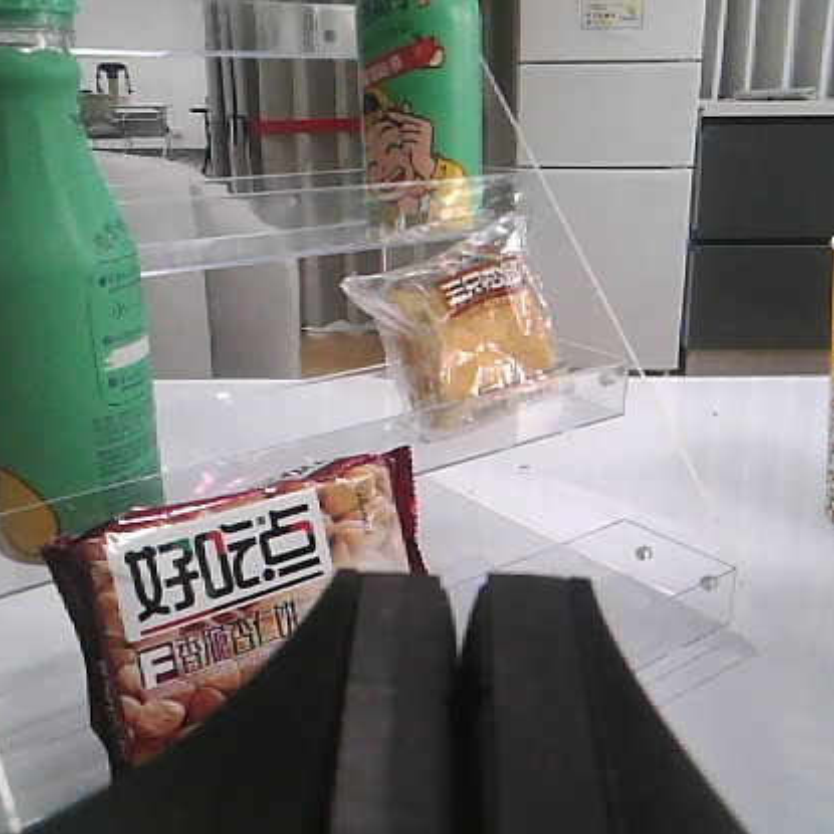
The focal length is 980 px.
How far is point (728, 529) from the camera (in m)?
0.625
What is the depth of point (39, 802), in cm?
38.9
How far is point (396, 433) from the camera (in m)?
0.436
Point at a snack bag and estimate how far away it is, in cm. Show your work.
Position in the image: (465, 322)
Edge pixels: (435, 258), (496, 413)
Size in the image = √((496 - 435)² + (413 - 258)²) = 167 px
Actual size ≈ 8.6 cm
Depth = focal length × actual size / size in the image = 980 × 8.6 / 167 = 50.5 cm
